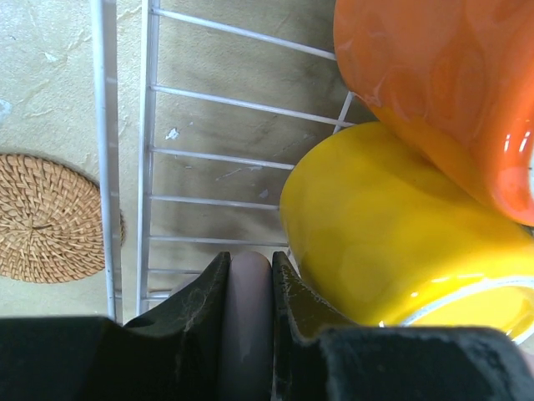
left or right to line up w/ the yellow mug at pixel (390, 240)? right
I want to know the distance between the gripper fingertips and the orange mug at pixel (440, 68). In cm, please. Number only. 10.4
